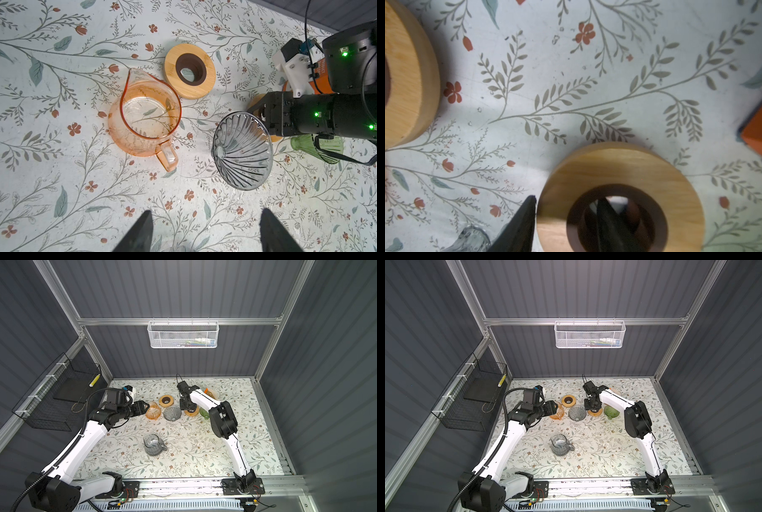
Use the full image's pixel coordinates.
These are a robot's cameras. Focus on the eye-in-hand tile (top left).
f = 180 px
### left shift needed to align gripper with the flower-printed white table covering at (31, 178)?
yes

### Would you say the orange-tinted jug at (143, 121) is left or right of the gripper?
I'm going with left.

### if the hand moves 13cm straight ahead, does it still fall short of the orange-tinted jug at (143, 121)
yes

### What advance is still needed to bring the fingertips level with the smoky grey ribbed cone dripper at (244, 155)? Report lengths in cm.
18.6cm forward.

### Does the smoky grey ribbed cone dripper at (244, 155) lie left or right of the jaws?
Easy: right.

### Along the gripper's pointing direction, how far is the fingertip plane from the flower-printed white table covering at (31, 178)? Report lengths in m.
0.113m from the fingertips.

